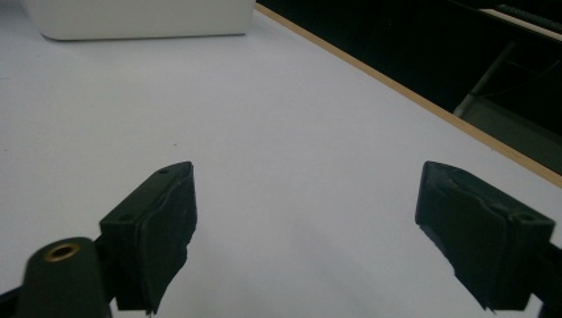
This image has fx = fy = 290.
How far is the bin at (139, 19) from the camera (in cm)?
34.2
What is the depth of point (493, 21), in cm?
89.2
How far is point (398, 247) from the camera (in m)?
0.207
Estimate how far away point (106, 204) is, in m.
0.176
